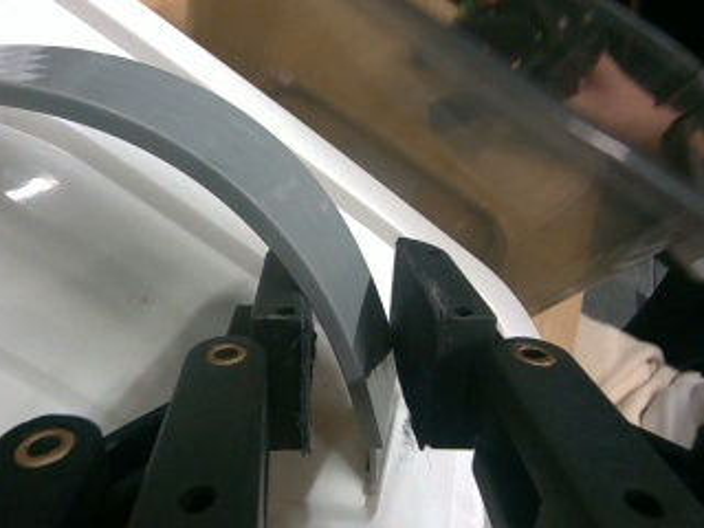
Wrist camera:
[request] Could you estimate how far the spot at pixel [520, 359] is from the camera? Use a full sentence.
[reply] The spot at pixel [520, 359] is at a depth of 0.071 m.
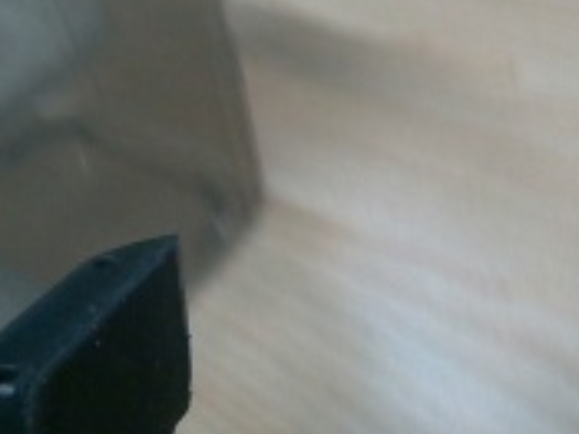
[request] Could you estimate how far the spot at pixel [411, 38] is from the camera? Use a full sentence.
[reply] The spot at pixel [411, 38] is at a depth of 0.299 m.
